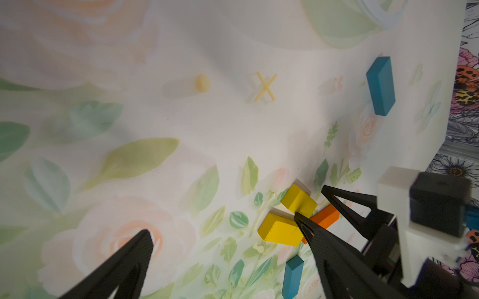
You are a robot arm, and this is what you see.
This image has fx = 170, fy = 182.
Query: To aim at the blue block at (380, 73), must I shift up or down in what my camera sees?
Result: up
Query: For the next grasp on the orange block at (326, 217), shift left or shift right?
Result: right
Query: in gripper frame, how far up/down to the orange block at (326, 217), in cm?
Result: down 14.0
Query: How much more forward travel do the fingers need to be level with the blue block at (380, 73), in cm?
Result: 17.9
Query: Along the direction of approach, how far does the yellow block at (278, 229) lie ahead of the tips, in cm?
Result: 8.6
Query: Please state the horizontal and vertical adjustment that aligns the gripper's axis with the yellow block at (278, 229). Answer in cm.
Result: right 5.7, down 10.4
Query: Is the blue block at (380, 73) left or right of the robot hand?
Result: right
